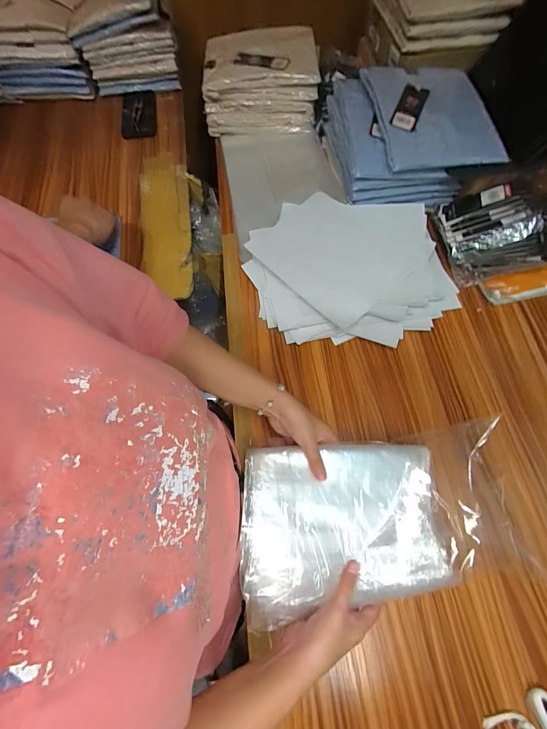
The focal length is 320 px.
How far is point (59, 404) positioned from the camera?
0.556ft

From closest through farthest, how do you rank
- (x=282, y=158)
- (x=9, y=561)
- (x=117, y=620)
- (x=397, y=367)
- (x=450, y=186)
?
(x=9, y=561) < (x=117, y=620) < (x=397, y=367) < (x=450, y=186) < (x=282, y=158)

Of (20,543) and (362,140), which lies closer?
(20,543)

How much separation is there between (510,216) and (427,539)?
52.4 centimetres

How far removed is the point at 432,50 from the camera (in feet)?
2.15

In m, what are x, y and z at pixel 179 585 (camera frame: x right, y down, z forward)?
(-0.061, 0.142, 0.205)

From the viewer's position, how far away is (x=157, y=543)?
0.20 m

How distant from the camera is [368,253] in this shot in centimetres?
58.9

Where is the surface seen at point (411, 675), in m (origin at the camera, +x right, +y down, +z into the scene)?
(0.174, 0.395, 0.404)

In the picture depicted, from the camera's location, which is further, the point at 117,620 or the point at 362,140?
the point at 362,140

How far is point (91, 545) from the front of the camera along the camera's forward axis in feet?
0.58

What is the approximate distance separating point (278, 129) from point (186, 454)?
84.5 cm

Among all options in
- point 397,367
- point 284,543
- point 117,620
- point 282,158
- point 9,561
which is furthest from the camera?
point 282,158

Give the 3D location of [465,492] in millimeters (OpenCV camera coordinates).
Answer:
(278, 185, 462)

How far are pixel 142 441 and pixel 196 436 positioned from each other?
0.04m

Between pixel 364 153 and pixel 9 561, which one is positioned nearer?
pixel 9 561

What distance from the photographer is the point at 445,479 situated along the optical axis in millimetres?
477

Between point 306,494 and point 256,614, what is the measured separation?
0.486 ft

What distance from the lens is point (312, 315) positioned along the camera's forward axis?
558 mm

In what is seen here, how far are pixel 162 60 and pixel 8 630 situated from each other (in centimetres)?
111.1

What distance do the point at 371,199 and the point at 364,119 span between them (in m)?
0.14

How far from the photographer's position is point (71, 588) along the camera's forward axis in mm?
165

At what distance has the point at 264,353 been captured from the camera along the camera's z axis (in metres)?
0.57
